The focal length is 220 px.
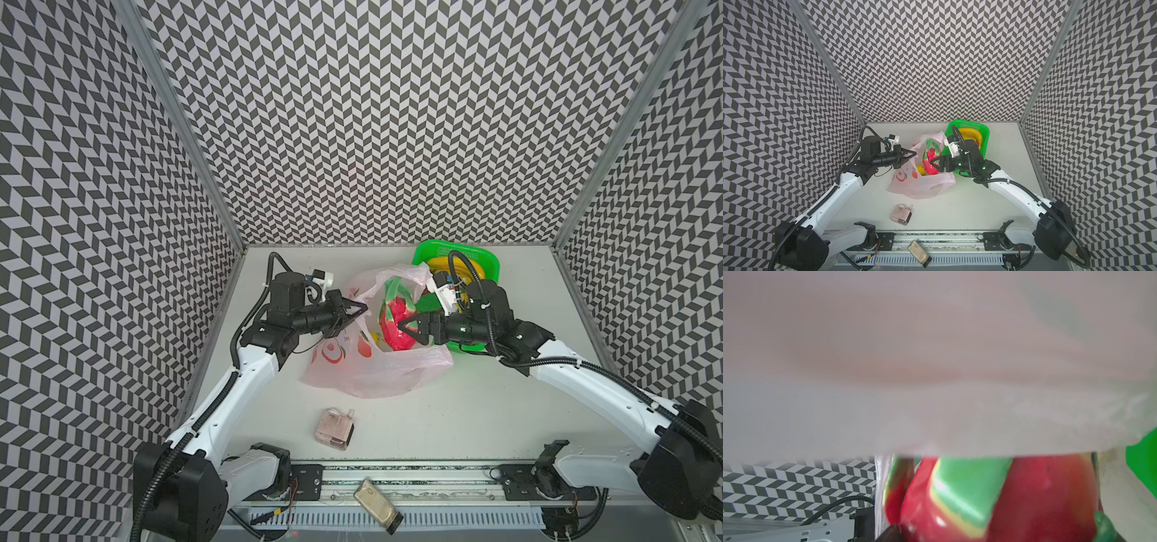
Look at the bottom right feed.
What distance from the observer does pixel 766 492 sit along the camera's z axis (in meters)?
0.659

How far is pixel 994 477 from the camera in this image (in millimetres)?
65

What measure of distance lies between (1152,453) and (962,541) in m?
0.215

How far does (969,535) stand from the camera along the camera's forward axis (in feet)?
0.219

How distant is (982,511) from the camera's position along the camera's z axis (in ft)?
0.213

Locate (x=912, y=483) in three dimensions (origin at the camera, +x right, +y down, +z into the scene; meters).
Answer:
(-0.009, 0.027, 0.084)

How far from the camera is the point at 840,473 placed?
0.709 meters

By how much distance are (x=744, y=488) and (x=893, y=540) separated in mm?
729

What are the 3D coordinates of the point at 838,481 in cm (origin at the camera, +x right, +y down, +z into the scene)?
(-29.1, 21.2, 71.5)

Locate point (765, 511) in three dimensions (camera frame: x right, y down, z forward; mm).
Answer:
(-445, 260, 675)

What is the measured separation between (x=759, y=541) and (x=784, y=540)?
0.025 metres

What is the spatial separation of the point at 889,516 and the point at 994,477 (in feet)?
0.175

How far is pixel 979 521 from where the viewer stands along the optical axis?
0.214ft

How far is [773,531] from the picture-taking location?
37.2cm

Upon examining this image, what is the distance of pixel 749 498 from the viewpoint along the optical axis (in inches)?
25.62

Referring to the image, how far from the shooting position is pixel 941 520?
71mm
